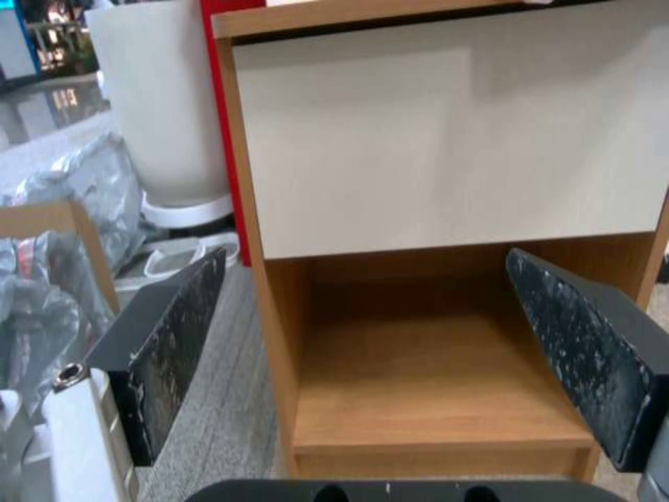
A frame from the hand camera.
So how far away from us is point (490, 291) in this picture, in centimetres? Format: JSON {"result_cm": 62.5}
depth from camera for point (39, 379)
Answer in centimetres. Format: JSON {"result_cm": 49.3}
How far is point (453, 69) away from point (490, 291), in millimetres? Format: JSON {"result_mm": 443}
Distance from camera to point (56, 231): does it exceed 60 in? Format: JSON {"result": false}
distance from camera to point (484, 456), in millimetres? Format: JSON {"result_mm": 427}
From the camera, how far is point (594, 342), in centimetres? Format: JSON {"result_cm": 8.3}
